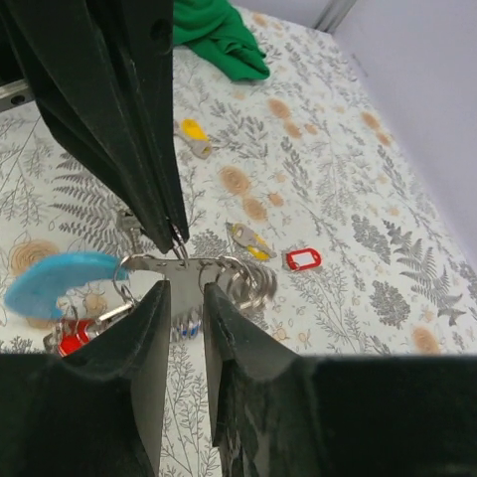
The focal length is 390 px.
Seen from the camera, does reaching the blue handle from its left put the hand between the red tag at pixel (291, 255) and the blue handle?
A. yes
B. no
B. no
If arms enter from the left and right edges of the photo and the nearer arm always does the grasp, should the right arm take the blue handle?
A. no
B. yes
A. no
If a sensor reports each object's distance from the lens in meters, which reading would be higher, the red tag at pixel (291, 255) or the blue handle?
A. the blue handle
B. the red tag
B. the red tag
If the camera's near clipping plane were pushed steadily outward, which of the blue handle or the red tag at pixel (291, 255) would get clipped first?
A. the red tag
B. the blue handle
B. the blue handle
